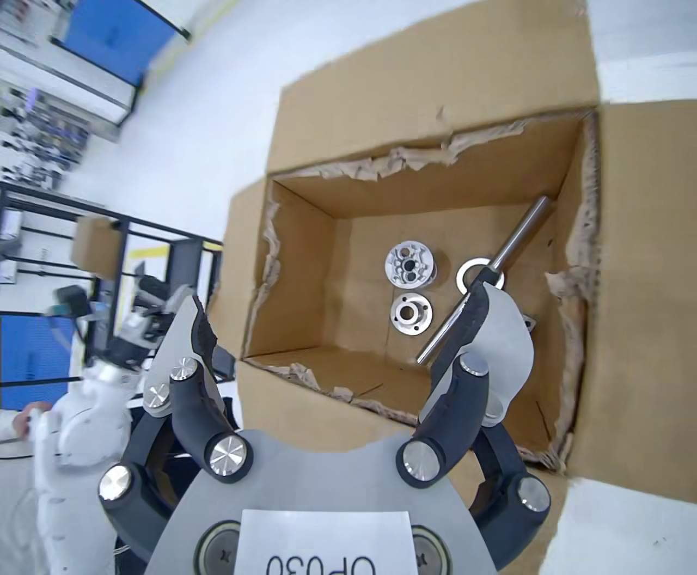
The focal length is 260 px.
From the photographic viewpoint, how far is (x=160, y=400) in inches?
3.02

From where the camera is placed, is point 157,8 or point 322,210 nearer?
point 322,210

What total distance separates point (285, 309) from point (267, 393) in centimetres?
11.2

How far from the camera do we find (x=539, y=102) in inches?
6.52

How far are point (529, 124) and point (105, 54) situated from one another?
487.9 cm

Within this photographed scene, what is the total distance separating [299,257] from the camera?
373mm

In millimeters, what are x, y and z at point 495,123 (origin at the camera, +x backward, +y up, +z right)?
(-183, 115, 121)

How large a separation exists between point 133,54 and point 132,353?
445.5cm

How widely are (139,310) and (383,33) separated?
63.92 inches

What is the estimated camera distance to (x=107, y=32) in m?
2.645

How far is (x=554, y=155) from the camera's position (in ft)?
0.642

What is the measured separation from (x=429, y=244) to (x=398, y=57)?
21.6cm

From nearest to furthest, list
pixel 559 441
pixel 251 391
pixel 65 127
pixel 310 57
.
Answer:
pixel 559 441
pixel 251 391
pixel 310 57
pixel 65 127

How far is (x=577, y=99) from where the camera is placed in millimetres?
152

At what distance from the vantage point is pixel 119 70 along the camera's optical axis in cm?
319.5

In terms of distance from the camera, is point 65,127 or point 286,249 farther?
point 65,127

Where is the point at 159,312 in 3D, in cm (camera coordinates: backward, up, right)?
(-40.2, -5.5, -27.3)

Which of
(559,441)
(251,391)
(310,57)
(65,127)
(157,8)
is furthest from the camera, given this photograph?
(65,127)

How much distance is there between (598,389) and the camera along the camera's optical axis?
0.440ft

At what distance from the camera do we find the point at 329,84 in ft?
0.920

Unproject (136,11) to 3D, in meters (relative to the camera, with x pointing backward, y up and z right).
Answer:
(-2.420, 2.804, -2.053)

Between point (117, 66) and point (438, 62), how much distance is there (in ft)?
16.023
